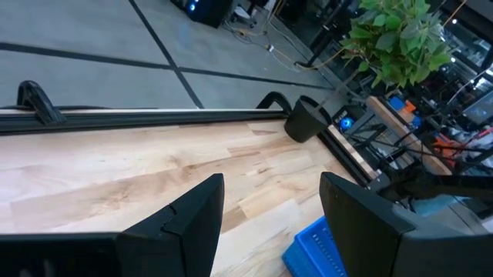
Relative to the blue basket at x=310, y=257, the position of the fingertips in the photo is higher.
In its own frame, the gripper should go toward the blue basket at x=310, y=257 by 8.1 centimetres to the right and 23.2 centimetres down.
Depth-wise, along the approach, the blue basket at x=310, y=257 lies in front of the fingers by 19.0 centimetres.
